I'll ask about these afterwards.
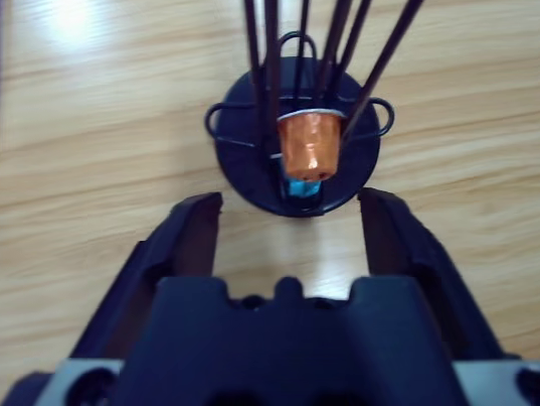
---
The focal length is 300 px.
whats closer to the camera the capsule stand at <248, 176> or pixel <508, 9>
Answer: The capsule stand at <248, 176>
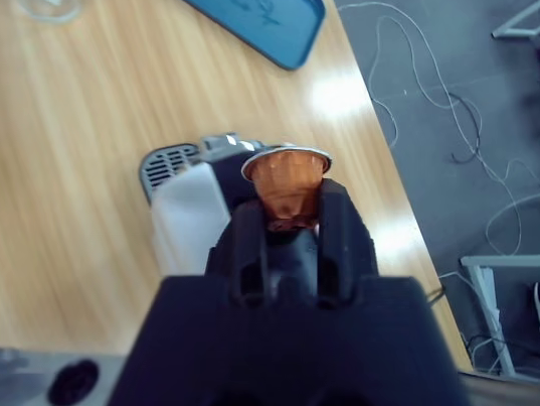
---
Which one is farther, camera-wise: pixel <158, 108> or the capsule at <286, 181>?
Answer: Pixel <158, 108>
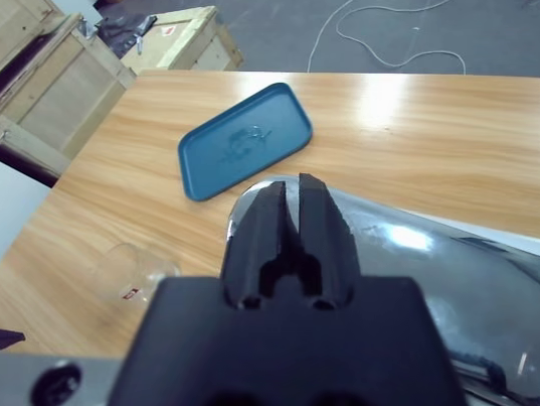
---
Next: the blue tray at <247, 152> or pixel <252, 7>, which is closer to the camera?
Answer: The blue tray at <247, 152>
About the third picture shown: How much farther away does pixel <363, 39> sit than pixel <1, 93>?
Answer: Around 88.8 cm
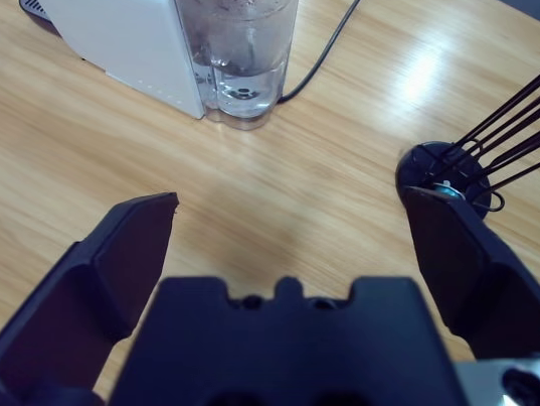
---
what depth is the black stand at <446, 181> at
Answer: Around 32.0 cm
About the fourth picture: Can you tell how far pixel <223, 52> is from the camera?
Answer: Around 24.1 cm
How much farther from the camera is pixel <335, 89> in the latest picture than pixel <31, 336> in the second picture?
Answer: 8.4 cm
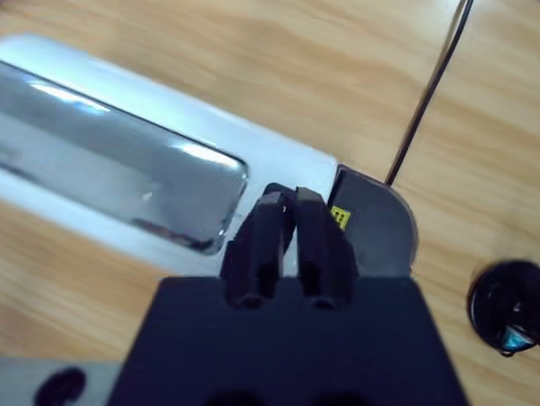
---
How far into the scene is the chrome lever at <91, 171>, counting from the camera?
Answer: Around 14.7 cm
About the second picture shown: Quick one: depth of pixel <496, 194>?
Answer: Around 191.8 cm
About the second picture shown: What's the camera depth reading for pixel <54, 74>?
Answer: Around 34.3 cm
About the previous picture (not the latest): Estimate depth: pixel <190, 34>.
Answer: Around 23.8 cm
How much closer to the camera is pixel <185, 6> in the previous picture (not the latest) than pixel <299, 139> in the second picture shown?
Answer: 24.2 cm
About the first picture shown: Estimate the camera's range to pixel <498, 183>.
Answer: Around 19.7 cm
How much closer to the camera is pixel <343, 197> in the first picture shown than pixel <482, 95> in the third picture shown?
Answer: 19.4 cm
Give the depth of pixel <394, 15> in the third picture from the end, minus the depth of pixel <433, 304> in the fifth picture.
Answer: 133.6 cm
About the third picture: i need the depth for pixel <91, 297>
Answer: Around 49.3 cm
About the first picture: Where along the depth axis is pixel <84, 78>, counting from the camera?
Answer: Around 21.6 cm
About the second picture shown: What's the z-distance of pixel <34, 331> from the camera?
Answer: Around 29.1 cm
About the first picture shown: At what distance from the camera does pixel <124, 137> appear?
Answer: Around 20.7 cm
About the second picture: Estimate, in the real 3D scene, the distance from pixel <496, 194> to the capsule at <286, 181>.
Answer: Around 236.5 cm
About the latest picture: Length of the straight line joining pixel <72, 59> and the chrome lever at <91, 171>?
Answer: Around 6.6 cm
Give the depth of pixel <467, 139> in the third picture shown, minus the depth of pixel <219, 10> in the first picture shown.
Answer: 13.7 cm
